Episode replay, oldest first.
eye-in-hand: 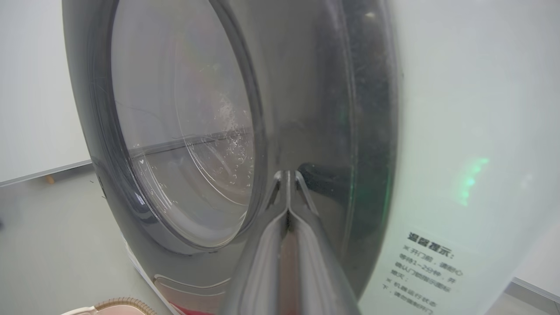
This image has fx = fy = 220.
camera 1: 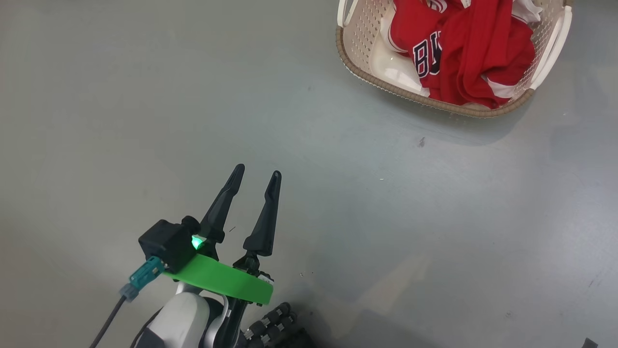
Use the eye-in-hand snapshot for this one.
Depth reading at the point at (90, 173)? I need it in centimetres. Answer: 96.9 centimetres
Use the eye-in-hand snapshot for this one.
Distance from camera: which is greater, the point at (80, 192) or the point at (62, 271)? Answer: The point at (80, 192)
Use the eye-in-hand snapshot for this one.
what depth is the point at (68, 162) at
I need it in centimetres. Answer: 85.2 centimetres
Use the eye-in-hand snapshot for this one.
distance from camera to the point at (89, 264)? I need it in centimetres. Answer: 54.3 centimetres
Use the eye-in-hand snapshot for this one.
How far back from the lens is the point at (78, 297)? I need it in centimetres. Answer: 46.0 centimetres
